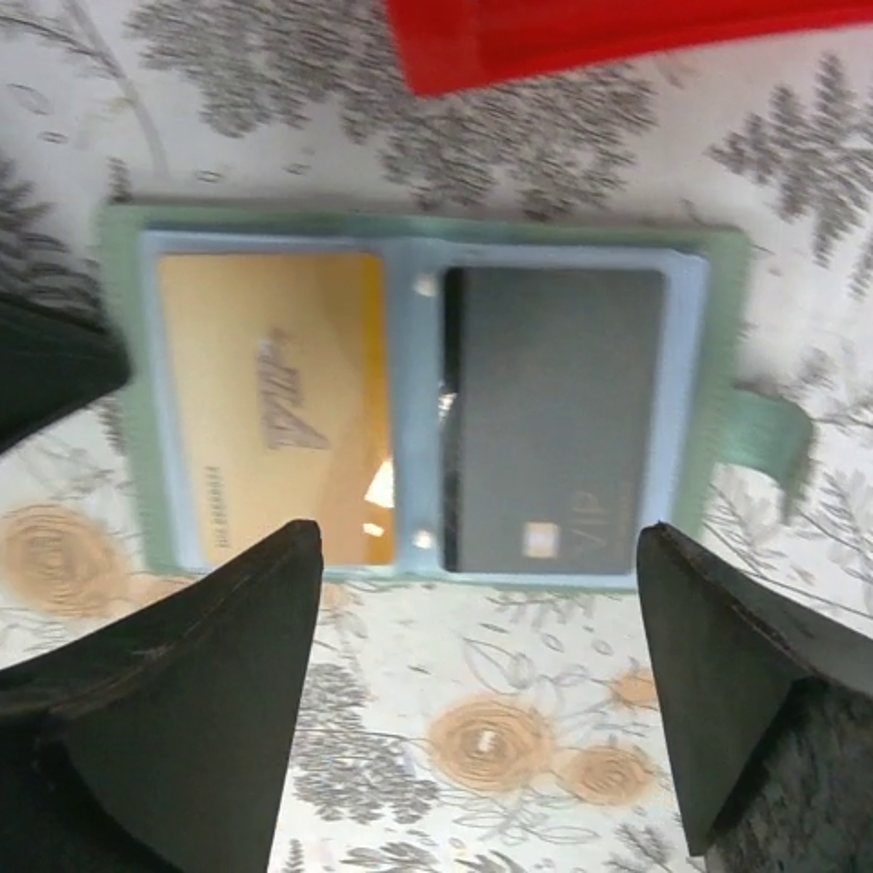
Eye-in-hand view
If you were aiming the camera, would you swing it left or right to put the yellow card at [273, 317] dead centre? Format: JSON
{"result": "left"}

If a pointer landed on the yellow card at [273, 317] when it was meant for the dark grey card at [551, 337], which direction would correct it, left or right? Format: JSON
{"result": "right"}

